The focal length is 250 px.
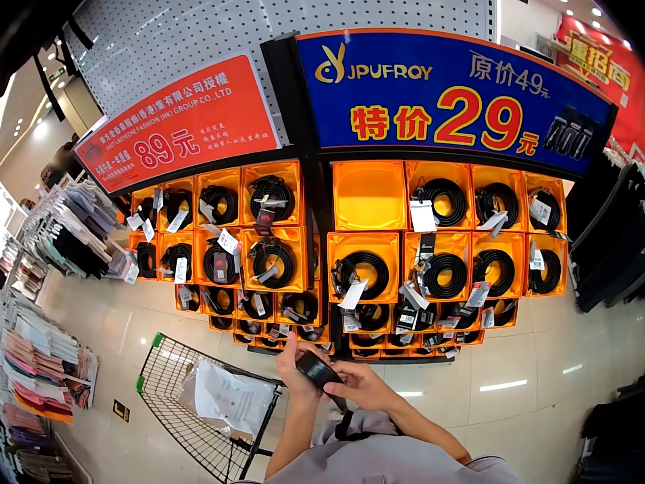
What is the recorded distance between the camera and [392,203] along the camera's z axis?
53.5 cm

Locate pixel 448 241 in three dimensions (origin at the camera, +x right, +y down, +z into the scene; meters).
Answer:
(0.276, -0.005, 0.490)

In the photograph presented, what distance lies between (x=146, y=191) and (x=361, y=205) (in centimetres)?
68.0

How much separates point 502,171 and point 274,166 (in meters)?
0.55

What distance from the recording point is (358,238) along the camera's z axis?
523 mm

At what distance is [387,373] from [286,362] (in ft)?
4.40

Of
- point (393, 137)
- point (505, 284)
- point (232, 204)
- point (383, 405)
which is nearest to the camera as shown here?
point (383, 405)

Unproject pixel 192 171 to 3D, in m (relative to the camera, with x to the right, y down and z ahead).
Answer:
(-0.328, -0.185, 0.548)

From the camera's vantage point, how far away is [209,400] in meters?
0.91

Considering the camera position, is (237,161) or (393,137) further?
(237,161)

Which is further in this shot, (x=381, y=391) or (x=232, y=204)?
(x=232, y=204)

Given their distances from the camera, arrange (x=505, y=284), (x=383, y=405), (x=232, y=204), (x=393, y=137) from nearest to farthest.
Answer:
(x=383, y=405), (x=393, y=137), (x=505, y=284), (x=232, y=204)

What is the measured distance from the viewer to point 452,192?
0.47 metres

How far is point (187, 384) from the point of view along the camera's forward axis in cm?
101.9

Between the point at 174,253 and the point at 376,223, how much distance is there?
1.814 feet

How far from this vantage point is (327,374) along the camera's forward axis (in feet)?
1.09

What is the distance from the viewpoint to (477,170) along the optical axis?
0.46 metres

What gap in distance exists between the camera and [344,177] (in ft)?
1.71

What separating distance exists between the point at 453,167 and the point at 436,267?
0.22m

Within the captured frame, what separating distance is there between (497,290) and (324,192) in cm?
44.3

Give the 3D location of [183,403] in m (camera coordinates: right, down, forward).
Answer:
(-0.751, 0.862, 0.962)

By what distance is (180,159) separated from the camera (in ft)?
1.53
